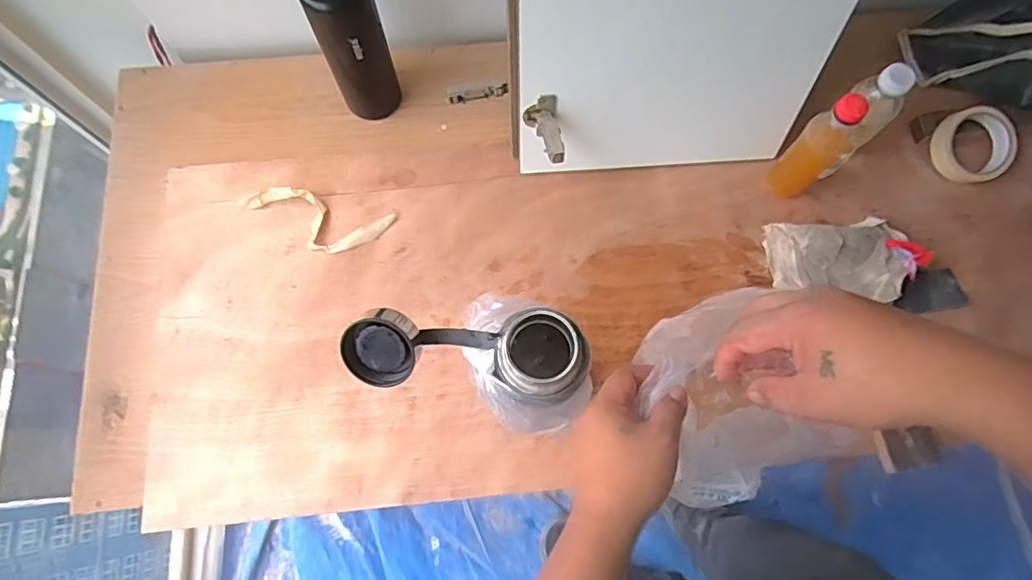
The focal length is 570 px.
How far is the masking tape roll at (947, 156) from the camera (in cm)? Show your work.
Edge pixels: (929, 144), (1018, 144)
Actual span ≈ 11.9 cm
Span in pixels = 1018 − 929 = 89 px
Distance from the camera = focal length × actual span / span in pixels = 570 × 11.9 / 89 = 76.2 cm
